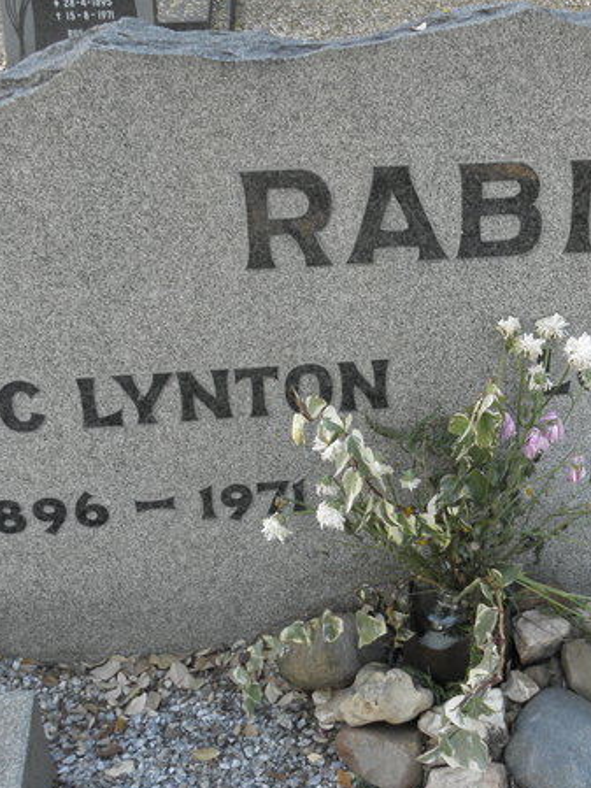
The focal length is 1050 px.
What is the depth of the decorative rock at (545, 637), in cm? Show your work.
Edge pixels: (511, 633), (572, 633)
Physical size ≈ 9.4 cm
Size in pixels = 572 - 511 = 61 px
Depth = focal length · physical size / size in pixels = 1050 · 9.4 / 61 = 161.8 cm
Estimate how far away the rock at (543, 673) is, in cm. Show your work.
Edge pixels: (524, 673), (560, 665)
Physical size ≈ 5.4 cm
Size in pixels = √((560 - 524)² + (673 - 665)²) = 37 px
Depth = focal length · physical size / size in pixels = 1050 · 5.4 / 37 = 153.2 cm
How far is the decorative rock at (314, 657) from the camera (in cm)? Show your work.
Edge pixels: (279, 674), (357, 629)
Physical size ≈ 13.3 cm
Size in pixels = √((357 - 279)² + (674 - 629)²) = 90 px
Depth = focal length · physical size / size in pixels = 1050 · 13.3 / 90 = 155.2 cm
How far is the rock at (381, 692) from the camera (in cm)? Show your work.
Edge pixels: (313, 698), (433, 693)
Physical size ≈ 17.2 cm
Size in pixels = √((433 - 313)² + (698 - 693)²) = 120 px
Depth = focal length · physical size / size in pixels = 1050 · 17.2 / 120 = 150.5 cm
